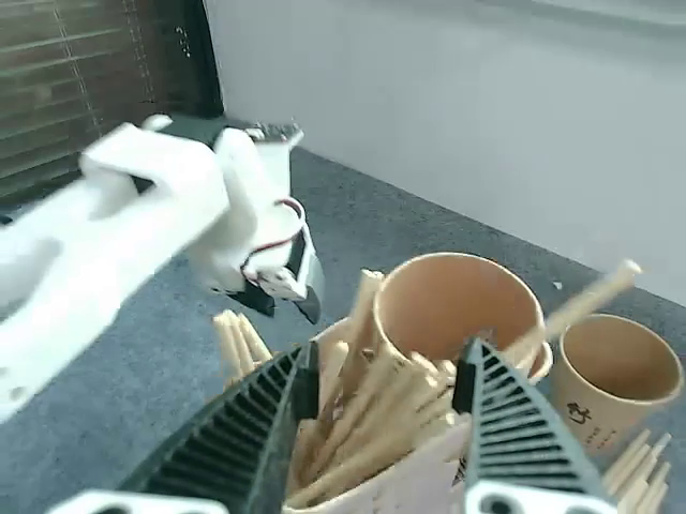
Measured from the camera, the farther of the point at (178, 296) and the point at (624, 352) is the point at (178, 296).
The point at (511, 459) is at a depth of 3.3in.
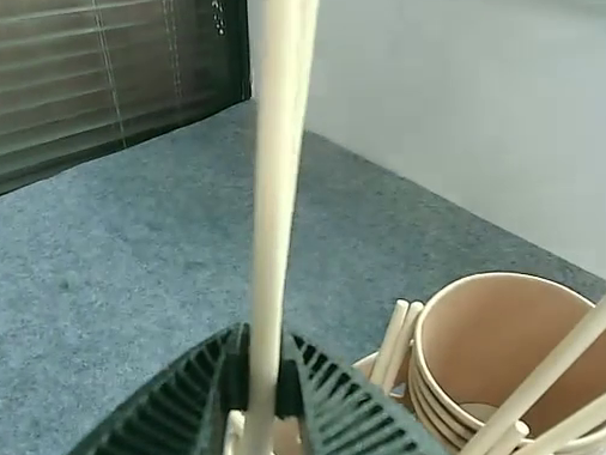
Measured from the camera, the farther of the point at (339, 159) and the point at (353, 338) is the point at (339, 159).
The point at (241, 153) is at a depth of 26.5in.
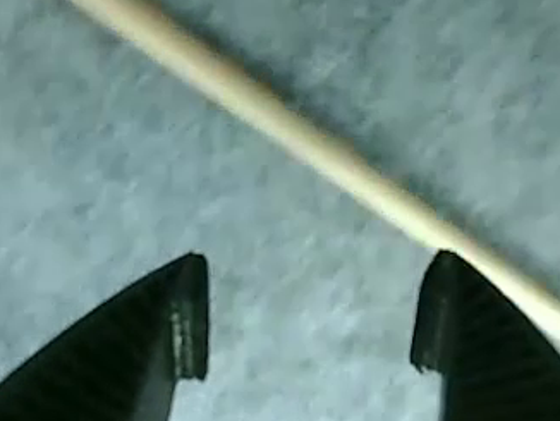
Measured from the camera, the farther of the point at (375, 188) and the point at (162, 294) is the point at (375, 188).
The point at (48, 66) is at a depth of 5.2in.
